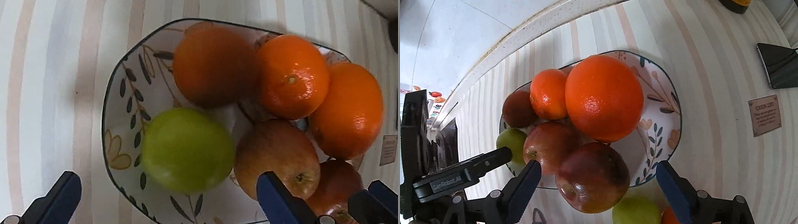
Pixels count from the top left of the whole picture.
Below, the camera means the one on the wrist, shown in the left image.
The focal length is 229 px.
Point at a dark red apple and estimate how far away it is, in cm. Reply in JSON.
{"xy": [336, 186], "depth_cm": 12.6}
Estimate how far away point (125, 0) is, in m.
0.17
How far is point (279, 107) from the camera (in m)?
0.15
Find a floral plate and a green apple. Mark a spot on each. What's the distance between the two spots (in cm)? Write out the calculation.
Floral plate: pixel (121, 153), depth ≈ 15.2 cm
Green apple: pixel (189, 151), depth ≈ 12.1 cm
Offset across the image ≈ 4.3 cm
Depth offset = 15.2 − 12.1 = 3.1 cm
Straight-line distance = √(offset across the image² + depth offset²) = √(4.3² + 3.1²) = 5.3 cm
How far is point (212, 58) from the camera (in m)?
0.12
